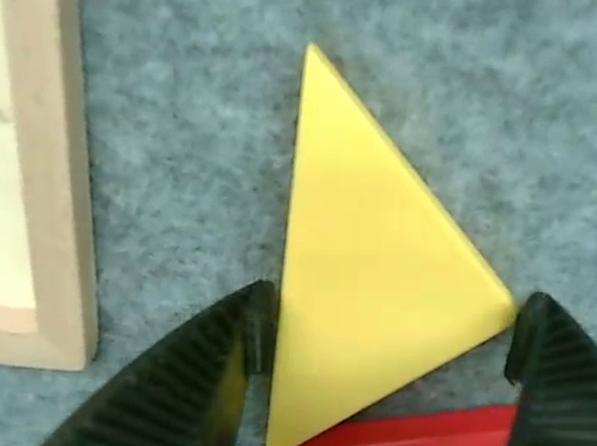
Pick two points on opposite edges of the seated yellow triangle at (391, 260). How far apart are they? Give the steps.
Actual size ≈ 3.9 cm
Endpoints: (285, 250), (492, 271)
Size in the image = √((492 − 285)² + (271 − 250)²) = 208 px
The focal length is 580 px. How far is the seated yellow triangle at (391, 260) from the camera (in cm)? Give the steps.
Depth = focal length × actual size ÷ size in the image = 580 × 3.9 ÷ 208 = 10.9 cm
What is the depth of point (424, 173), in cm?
11.3
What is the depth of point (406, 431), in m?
0.13
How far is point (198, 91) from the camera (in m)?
0.11
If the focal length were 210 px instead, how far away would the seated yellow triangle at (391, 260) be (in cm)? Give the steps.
Depth = focal length × actual size ÷ size in the image = 210 × 3.9 ÷ 208 = 3.9 cm
